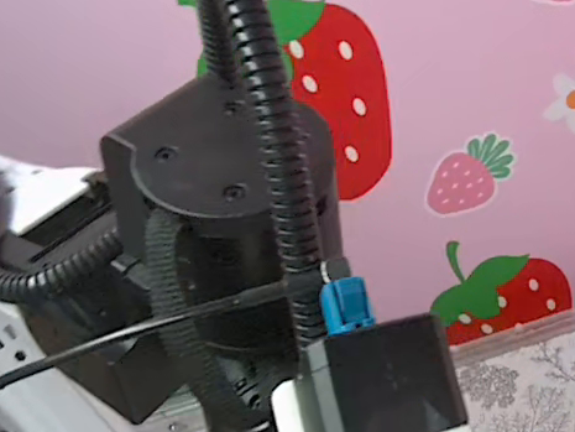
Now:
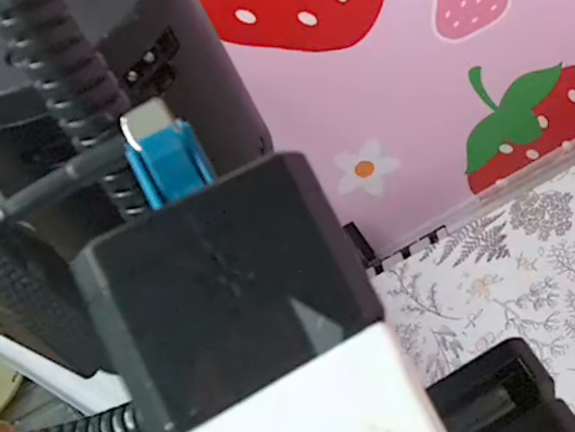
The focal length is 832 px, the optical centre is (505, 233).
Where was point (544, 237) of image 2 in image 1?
[488, 406]
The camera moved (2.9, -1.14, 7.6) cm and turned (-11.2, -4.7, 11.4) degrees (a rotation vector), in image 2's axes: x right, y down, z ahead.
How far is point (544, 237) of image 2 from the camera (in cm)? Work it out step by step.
Match in image 1: (488, 406)
Lens distortion: small, but non-square pixels can throw off triangulation
Depth ≈ 73.3 cm
